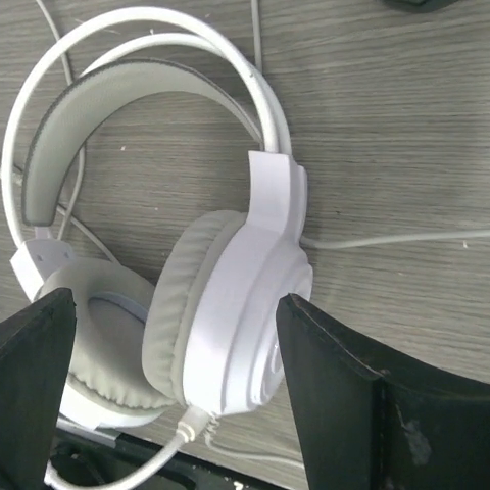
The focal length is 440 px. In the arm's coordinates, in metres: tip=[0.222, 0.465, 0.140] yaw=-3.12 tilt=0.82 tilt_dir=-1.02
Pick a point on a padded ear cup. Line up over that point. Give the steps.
Padded ear cup: at (205, 239)
Where the gripper would land: (217, 279)
Error right in the image ≈ -0.011 m
Error up in the image ≈ 0.014 m
Image right, in the arm's axes = (cos(yaw), sin(yaw)) = (cos(-3.12), sin(-3.12)) = (-1.000, -0.022)
Image up, in the arm's axes = (-sin(yaw), cos(yaw)) = (0.022, -1.000)
Move = error right × image right + error up × image up = -0.011 × (-1.000, -0.022) + 0.014 × (0.022, -1.000) = (0.011, -0.014) m
Goal = tip + move = (0.222, 0.465) + (0.011, -0.014) = (0.233, 0.451) m
Distance to move = √(0.011² + (-0.014)²) = 0.018 m
Lined up to begin with (within 0.02 m)? 0.018 < 0.02, so yes
